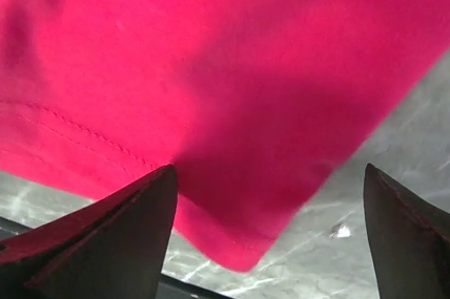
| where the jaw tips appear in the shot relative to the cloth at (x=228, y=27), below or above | below |
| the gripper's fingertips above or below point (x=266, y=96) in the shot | below |
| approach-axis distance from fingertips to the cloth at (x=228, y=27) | 2.0cm |
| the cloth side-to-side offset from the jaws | left 1.1cm |
